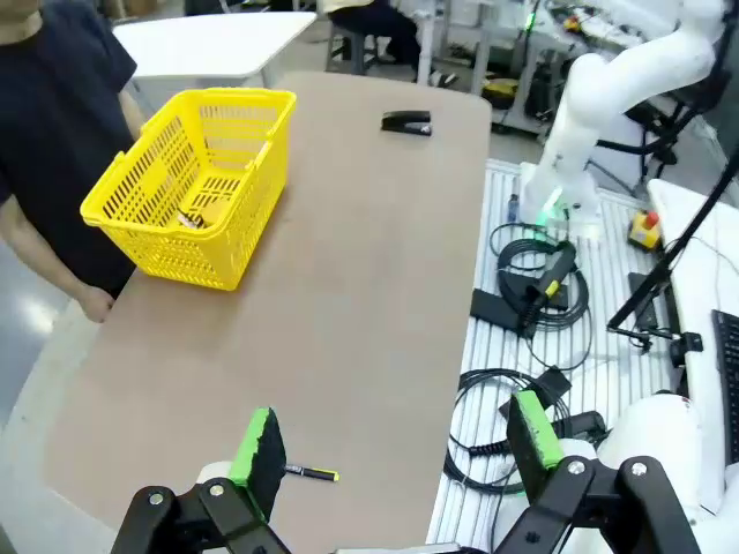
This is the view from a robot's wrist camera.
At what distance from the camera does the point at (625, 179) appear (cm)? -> The camera sees the point at (625, 179) at a depth of 200 centimetres.
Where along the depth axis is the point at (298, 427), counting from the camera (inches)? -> The point at (298, 427) has a depth from the camera of 22 inches.
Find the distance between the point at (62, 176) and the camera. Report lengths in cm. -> The camera is separated from the point at (62, 176) by 64 centimetres.
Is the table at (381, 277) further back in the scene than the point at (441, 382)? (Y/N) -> Y
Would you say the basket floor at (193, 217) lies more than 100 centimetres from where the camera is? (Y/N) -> N
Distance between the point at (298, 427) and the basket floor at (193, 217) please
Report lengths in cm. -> The 3D distance between the point at (298, 427) and the basket floor at (193, 217) comes to 46 centimetres.
